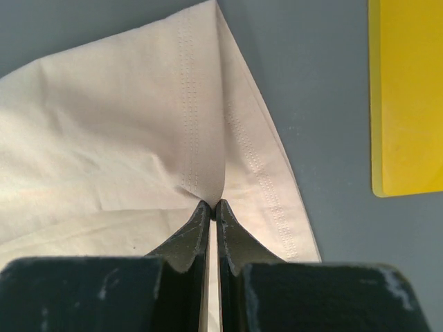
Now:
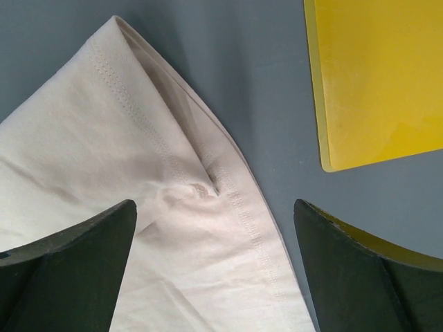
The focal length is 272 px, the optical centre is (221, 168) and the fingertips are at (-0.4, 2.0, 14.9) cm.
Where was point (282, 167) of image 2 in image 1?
[329, 185]
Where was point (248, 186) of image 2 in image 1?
[293, 201]
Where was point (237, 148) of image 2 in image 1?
[287, 160]
